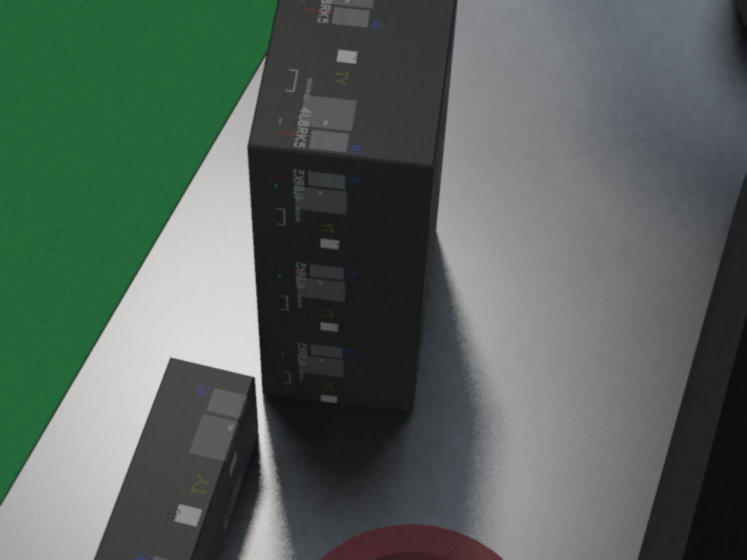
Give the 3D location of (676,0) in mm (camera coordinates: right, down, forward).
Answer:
(153, -141, 870)

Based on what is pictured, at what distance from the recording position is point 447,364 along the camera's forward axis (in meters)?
0.75

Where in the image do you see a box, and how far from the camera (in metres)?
[348, 194], 0.611 metres

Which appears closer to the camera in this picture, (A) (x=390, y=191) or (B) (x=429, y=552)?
(A) (x=390, y=191)

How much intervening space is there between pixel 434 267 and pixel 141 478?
0.18 m

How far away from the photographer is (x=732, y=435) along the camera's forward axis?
0.73 meters

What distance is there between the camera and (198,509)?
656 mm

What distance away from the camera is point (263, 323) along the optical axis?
68.9cm

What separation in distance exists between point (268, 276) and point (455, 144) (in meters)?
0.18

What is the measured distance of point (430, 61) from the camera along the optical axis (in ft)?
2.02

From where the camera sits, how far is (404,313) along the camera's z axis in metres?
0.67

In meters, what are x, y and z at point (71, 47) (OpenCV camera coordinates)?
(-0.363, -0.279, 2.073)

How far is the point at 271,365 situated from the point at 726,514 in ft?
0.65

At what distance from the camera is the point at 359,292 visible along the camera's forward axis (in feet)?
2.17

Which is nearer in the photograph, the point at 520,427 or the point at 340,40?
the point at 340,40

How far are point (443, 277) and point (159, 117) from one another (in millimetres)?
1288

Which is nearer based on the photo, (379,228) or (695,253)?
(379,228)

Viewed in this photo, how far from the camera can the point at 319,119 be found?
0.60 m
